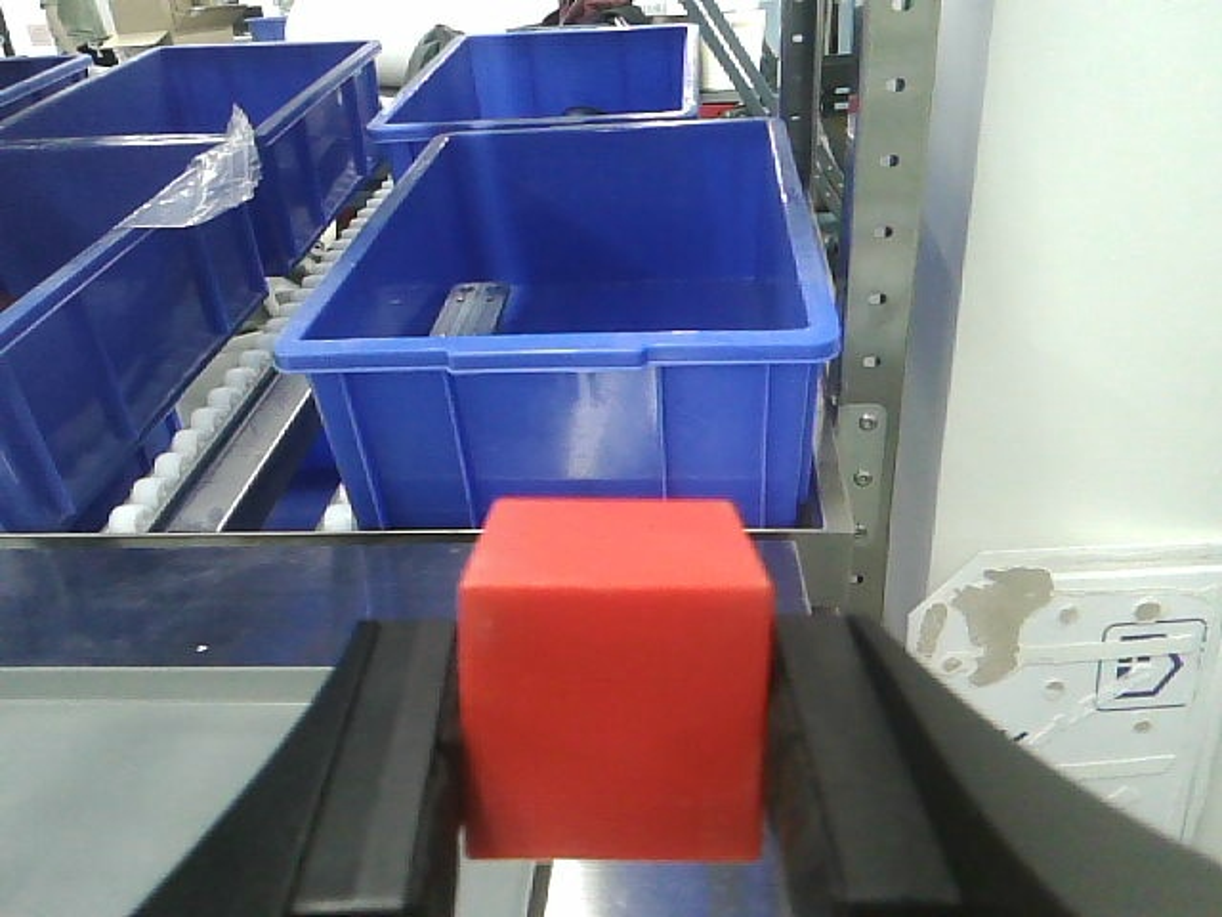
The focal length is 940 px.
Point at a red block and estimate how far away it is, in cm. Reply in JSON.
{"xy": [617, 616], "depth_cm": 9.5}
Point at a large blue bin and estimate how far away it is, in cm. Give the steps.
Pixel: (659, 348)
Endpoints: (289, 325), (837, 322)
Size in pixels = √((837 - 289)² + (325 - 322)²) = 548 px
Physical size ≈ 34.4 cm
Depth = focal length · physical size / size in pixels = 940 · 34.4 / 548 = 59.0 cm
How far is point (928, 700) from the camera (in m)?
0.091
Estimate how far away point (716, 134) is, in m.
0.904
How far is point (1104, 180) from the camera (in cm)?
74.2
